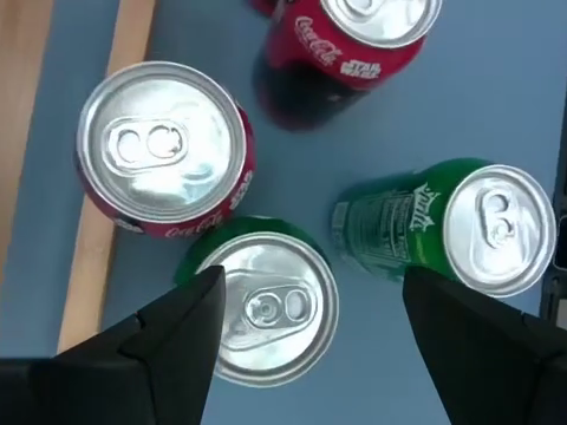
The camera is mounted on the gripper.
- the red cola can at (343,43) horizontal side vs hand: Right
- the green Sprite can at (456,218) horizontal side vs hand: Right
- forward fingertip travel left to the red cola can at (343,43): 65 mm
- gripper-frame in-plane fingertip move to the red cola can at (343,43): Right by 14 mm; up by 68 mm
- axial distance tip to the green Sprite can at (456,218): 45 mm
